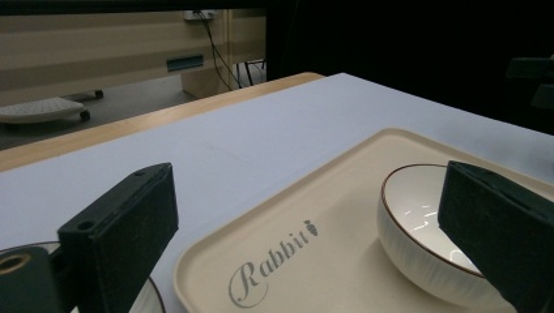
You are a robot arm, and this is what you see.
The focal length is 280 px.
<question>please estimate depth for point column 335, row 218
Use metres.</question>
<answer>Approximately 0.277 m.</answer>
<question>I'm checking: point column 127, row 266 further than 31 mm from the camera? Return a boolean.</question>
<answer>True</answer>
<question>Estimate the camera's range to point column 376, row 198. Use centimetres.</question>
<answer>Approximately 30.7 cm.</answer>
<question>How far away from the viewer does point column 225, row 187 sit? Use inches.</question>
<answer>Approximately 12.2 in.</answer>
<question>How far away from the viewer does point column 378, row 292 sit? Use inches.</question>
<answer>Approximately 8.4 in.</answer>
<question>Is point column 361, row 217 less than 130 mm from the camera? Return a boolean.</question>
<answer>False</answer>
